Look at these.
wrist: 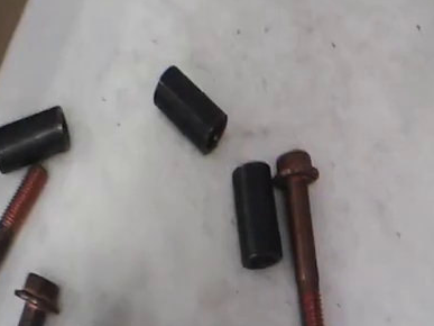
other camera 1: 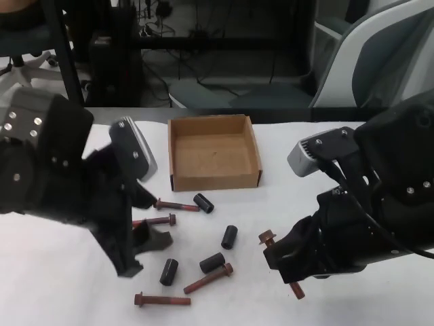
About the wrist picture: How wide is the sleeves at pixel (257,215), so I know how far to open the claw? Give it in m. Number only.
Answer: 0.015
